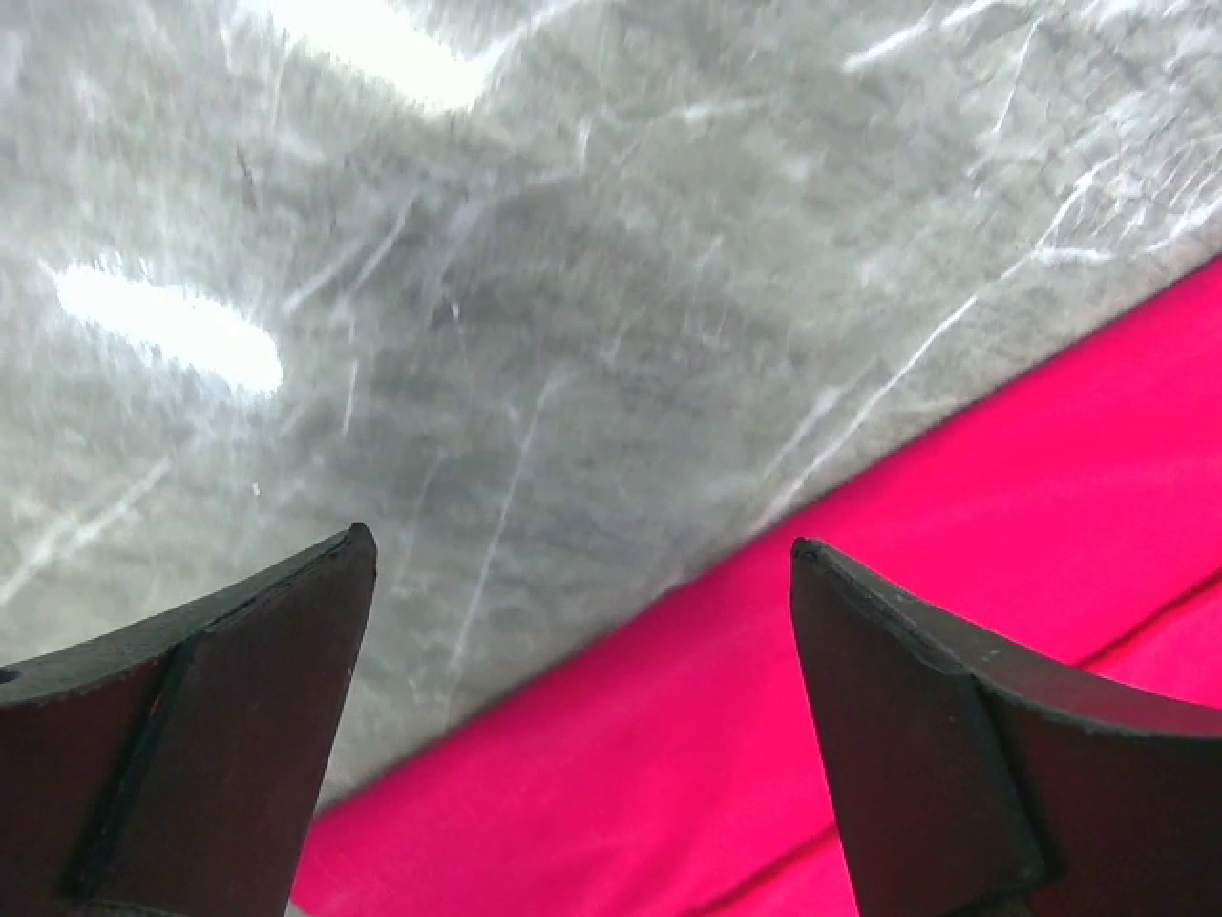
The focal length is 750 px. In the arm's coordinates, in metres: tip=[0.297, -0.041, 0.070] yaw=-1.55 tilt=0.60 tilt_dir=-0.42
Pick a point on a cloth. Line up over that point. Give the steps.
Cloth: at (646, 782)
Where the gripper would land: (526, 454)
Error right in the image ≈ 0.038 m
Error up in the image ≈ -0.125 m
Image right, in the arm's axes = (cos(yaw), sin(yaw)) = (cos(-1.55), sin(-1.55)) = (0.021, -1.000)
Image up, in the arm's axes = (-sin(yaw), cos(yaw)) = (1.000, 0.021)
Move = error right * image right + error up * image up = 0.038 * (0.021, -1.000) + (-0.125) * (1.000, 0.021) = (-0.124, -0.041) m
New position = tip + move = (0.297, -0.041) + (-0.124, -0.041) = (0.173, -0.082) m
Distance to move = sqrt((-0.124)^2 + (-0.041)^2) = 0.131 m
Lined up already (within 0.02 m)? 0.131 >= 0.02, so no
